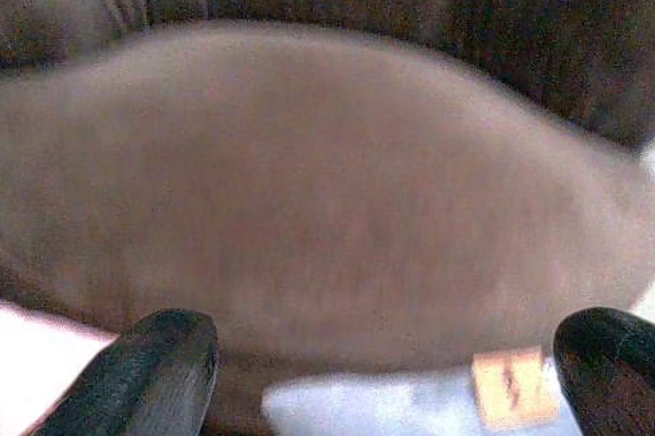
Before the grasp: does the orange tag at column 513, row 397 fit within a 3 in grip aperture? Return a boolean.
True
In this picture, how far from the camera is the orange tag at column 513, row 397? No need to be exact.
~15 in.
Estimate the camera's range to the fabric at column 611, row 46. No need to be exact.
~25 in.
